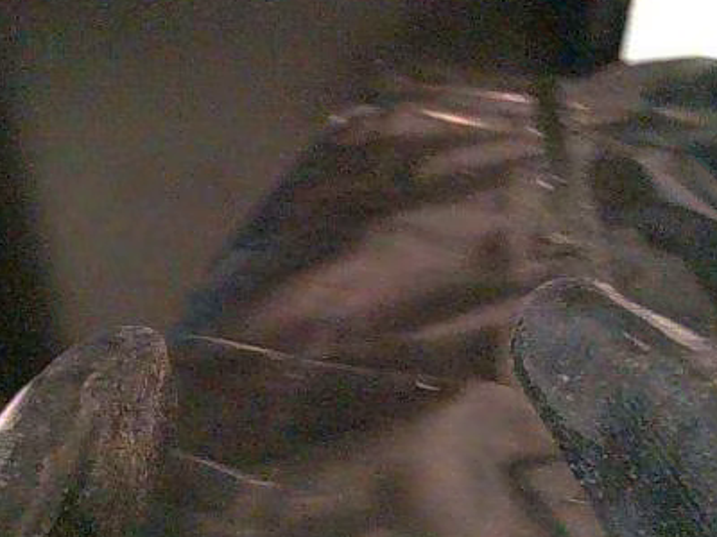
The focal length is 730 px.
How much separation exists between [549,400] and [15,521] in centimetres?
6.8

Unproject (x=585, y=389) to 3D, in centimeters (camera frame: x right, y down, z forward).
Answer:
(2.7, 1.5, 9.0)

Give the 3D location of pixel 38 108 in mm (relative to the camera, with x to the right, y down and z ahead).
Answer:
(-375, -189, 814)

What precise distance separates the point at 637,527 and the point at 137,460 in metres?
0.06

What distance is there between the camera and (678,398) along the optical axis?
0.07 m

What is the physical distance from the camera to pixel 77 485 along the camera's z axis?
6.6cm

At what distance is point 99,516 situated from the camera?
6.9cm

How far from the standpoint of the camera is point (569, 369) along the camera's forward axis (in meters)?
0.10

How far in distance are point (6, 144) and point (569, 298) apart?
0.89 meters

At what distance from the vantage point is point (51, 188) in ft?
2.82

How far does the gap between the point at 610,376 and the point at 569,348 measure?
10mm

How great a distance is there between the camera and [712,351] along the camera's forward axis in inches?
3.20

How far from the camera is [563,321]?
0.10 m

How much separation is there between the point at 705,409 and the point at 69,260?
0.93m

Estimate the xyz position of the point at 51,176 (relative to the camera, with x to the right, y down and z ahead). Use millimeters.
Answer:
(-375, -113, 851)

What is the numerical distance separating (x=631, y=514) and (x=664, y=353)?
17 mm

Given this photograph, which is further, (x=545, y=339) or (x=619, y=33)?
(x=619, y=33)

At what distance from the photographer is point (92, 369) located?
82 millimetres

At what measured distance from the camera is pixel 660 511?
0.07m
